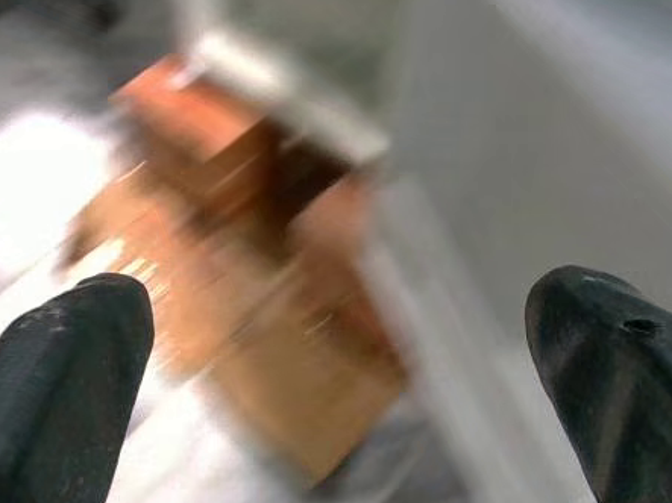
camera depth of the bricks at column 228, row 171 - 86 cm
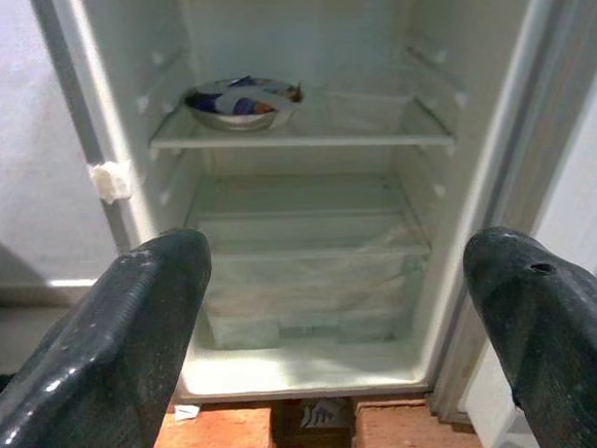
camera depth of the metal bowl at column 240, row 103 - 54 cm
